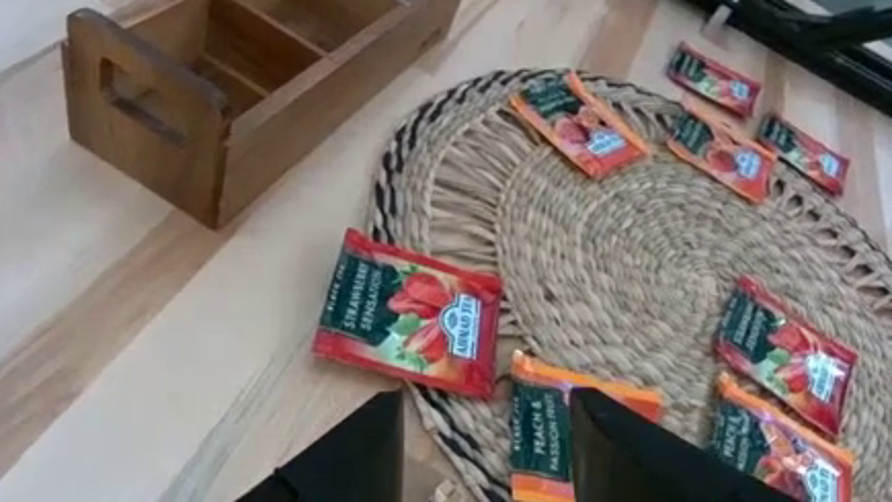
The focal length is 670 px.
How far do the arm's fingertips sit from the brown wooden tray at 228,134?
A. 105 mm B. 176 mm
Answer:
B
